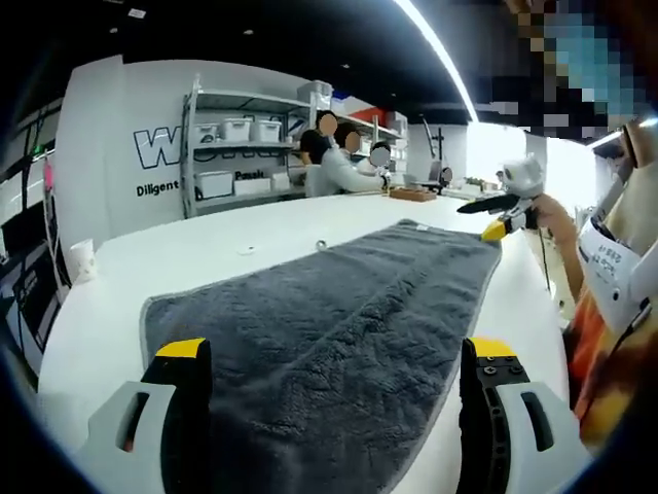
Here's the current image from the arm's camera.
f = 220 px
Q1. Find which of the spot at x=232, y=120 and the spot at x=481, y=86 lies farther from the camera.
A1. spot at x=481, y=86

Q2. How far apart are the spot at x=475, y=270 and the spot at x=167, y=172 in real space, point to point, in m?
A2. 2.76

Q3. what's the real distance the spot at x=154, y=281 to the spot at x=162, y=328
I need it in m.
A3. 0.17

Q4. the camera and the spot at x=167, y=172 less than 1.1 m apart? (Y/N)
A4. N.

